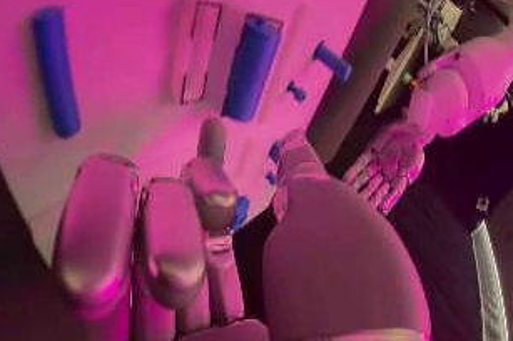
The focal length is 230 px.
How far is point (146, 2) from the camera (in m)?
0.095
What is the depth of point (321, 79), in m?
0.289
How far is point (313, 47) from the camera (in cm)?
21.9
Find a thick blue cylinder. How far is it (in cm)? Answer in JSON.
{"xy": [258, 44], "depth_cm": 13.2}
